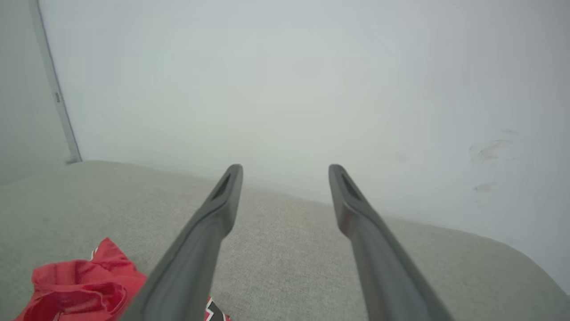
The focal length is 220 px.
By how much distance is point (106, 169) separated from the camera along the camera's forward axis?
56.6 centimetres

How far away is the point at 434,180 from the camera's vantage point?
0.547 meters

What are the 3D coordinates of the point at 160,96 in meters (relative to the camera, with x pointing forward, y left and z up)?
(0.717, 0.412, 0.205)

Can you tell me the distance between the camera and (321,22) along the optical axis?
1.678 feet

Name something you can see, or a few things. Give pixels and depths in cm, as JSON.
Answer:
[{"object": "shirt", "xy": [75, 286], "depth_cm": 18.9}]

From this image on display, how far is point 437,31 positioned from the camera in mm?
449

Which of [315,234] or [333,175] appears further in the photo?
[315,234]

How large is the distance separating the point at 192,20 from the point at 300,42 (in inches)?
12.64

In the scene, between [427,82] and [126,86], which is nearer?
[427,82]

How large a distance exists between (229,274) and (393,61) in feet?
1.759

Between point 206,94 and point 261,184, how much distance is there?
1.067 ft

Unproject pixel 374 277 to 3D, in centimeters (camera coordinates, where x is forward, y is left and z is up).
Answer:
(6.2, -2.6, -3.5)

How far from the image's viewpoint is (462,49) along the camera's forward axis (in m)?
0.445

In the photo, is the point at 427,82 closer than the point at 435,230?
No

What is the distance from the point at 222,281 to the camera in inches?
10.46

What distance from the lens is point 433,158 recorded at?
0.531m

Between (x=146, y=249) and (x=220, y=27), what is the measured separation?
562 millimetres

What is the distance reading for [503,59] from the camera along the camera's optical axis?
0.428 meters
